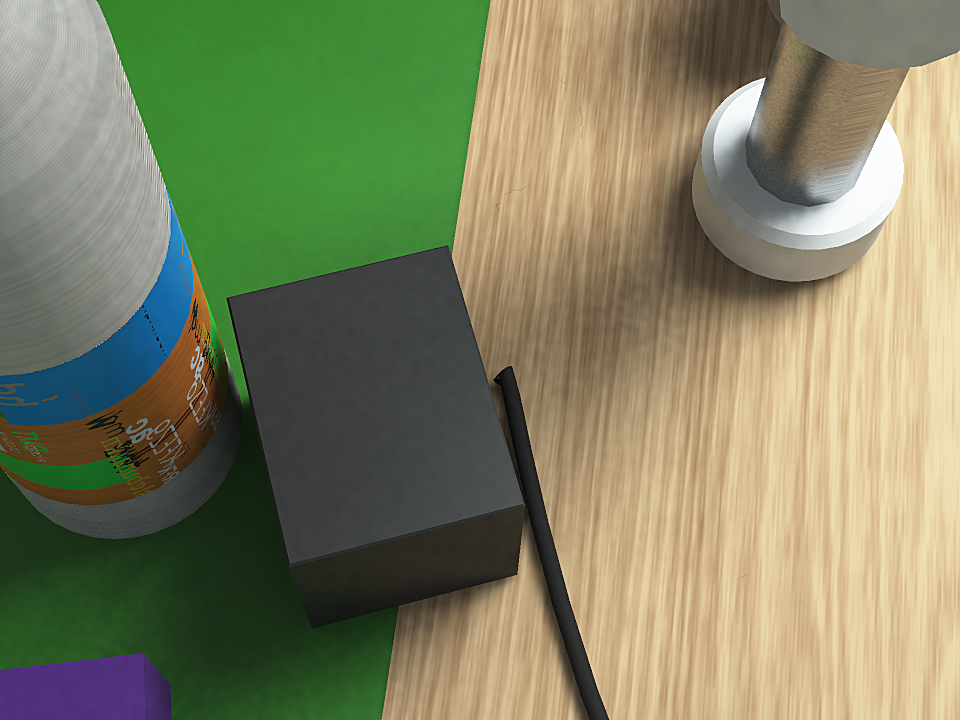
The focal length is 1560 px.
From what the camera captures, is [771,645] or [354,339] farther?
[771,645]

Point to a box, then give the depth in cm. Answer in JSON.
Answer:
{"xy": [379, 436], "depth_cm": 49.5}

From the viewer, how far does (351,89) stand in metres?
0.642

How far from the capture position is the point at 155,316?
0.445 metres

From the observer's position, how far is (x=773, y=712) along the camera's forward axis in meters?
0.543

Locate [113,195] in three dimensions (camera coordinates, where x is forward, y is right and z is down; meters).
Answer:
(0.386, -0.090, -0.041)

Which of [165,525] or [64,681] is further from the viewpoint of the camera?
[165,525]

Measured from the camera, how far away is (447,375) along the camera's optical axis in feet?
1.651

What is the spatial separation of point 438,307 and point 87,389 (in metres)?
0.122

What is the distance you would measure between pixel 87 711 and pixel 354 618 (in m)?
0.103

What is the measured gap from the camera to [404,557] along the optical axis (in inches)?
19.78

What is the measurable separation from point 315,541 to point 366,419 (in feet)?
0.140

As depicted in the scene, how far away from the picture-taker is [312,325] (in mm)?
510

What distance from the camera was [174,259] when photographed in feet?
1.470

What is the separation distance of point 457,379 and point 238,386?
121mm

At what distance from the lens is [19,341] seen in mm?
406

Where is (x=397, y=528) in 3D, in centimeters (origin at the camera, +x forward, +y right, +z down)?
(48.3, -2.5, 5.2)

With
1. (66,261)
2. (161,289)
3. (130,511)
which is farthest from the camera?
(130,511)
